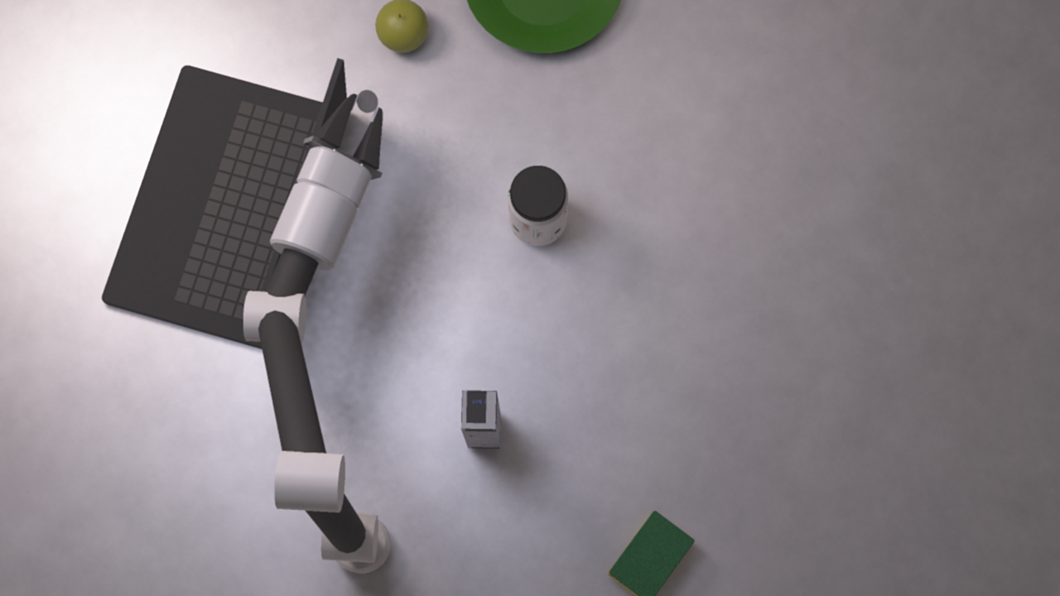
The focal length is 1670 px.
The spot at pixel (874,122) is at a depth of 2.08m.
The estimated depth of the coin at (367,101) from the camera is 1.79m.
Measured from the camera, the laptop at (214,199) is 2.05m away.
